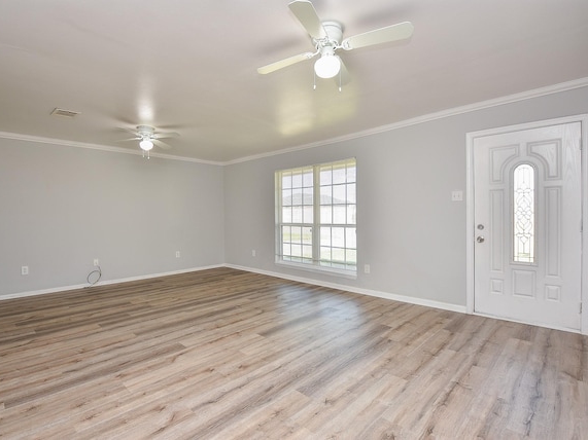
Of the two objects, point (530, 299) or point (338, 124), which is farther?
point (338, 124)

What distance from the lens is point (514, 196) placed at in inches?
135

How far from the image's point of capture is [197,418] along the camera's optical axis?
1825 millimetres

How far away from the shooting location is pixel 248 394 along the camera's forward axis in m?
2.08

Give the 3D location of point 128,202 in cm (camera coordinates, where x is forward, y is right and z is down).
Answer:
(560, -306, -33)

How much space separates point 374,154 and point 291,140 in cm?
138

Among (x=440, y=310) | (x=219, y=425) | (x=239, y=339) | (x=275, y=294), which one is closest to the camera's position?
(x=219, y=425)

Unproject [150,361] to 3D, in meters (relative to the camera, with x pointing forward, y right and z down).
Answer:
(2.53, -1.19, 1.18)

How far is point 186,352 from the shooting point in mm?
2706

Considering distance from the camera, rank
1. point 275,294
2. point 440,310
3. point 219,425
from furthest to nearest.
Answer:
1. point 275,294
2. point 440,310
3. point 219,425

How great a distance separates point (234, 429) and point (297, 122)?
138 inches

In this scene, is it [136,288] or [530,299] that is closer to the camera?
[530,299]

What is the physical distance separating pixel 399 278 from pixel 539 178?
6.38 ft

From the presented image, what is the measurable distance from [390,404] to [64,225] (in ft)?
17.5

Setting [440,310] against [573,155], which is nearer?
[573,155]

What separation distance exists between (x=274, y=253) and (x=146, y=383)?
3.99 metres

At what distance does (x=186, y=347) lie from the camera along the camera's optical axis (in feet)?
9.16

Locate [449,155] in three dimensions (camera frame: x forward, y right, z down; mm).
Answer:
(3882, 1907, -792)

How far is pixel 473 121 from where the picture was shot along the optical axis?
369 centimetres

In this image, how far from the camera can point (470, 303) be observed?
12.2 ft

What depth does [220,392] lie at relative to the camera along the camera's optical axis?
82.7 inches

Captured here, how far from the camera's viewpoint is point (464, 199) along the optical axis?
3.76 metres

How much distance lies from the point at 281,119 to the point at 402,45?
1947 mm
